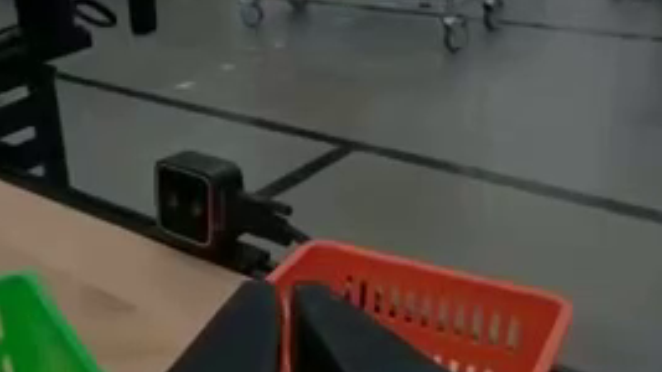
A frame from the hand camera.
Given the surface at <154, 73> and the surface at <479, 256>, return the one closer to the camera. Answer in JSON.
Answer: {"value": "surface at <479, 256>"}
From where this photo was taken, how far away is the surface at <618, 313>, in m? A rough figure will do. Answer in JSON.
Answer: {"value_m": 1.8}
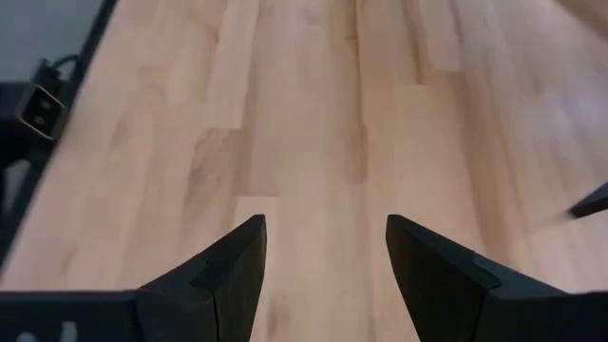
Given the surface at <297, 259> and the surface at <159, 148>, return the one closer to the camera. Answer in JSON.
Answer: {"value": "surface at <297, 259>"}
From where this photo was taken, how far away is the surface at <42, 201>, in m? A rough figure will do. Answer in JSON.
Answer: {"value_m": 0.3}
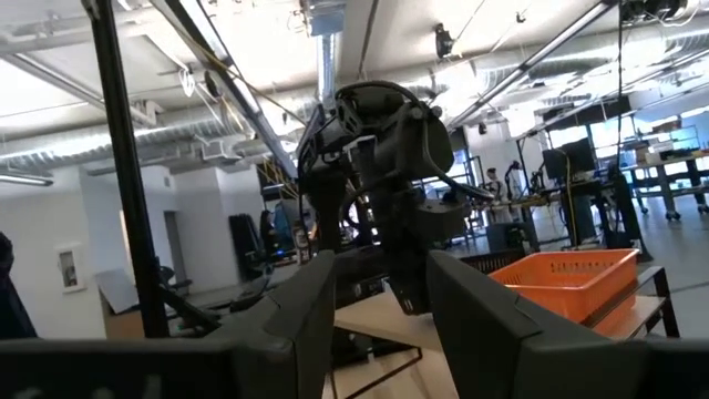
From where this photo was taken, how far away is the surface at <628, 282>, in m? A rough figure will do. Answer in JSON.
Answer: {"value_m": 0.4}
